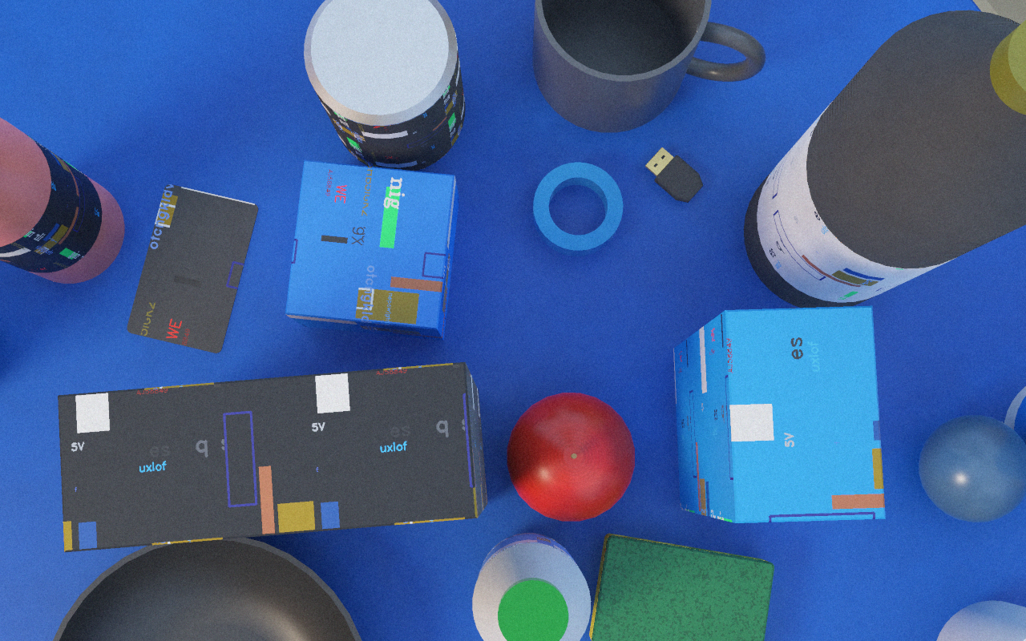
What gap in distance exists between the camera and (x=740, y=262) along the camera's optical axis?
0.717 metres

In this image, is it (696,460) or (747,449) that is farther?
(696,460)

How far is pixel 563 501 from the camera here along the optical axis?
64.9 centimetres

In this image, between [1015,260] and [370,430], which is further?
[1015,260]

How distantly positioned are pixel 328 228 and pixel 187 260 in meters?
0.104

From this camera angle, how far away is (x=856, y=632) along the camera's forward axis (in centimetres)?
69.5

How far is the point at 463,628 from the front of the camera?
69.5cm

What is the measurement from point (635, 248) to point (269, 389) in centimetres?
27.2

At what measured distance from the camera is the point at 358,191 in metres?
0.662

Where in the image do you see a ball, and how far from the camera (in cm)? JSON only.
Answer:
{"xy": [974, 468], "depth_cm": 65.0}

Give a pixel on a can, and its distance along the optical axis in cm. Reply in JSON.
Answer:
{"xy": [388, 78], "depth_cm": 61.6}

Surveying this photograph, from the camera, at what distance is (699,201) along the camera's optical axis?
72.1 cm

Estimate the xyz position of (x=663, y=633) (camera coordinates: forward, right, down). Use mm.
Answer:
(667, 78, 162)

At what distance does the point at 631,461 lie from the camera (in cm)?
66.1

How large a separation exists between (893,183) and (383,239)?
0.275 meters

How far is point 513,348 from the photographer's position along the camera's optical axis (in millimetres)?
712

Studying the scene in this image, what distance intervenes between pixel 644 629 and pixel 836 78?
0.324 metres

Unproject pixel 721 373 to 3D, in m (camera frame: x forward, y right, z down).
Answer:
(0.552, 0.089, 0.023)

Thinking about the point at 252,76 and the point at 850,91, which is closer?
the point at 850,91
